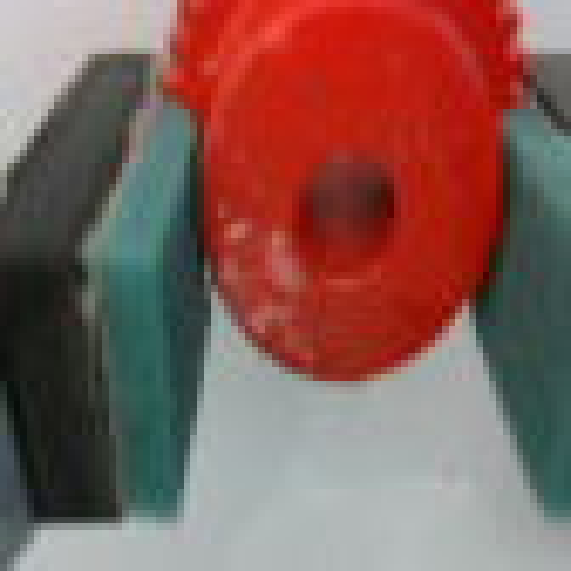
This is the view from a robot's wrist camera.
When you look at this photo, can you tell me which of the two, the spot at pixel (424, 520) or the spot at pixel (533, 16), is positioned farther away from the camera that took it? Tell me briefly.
The spot at pixel (424, 520) is farther.
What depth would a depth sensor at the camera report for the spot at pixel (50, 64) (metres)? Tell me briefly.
0.234 m or so.
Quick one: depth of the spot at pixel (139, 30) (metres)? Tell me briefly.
It's roughly 0.229 m from the lens.
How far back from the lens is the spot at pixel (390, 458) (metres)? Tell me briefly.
About 0.311 m from the camera.
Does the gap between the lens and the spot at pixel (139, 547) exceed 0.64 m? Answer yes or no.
no
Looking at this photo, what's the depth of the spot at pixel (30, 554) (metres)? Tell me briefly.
Around 0.315 m.
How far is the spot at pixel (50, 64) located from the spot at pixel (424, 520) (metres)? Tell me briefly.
Close to 0.357 m.
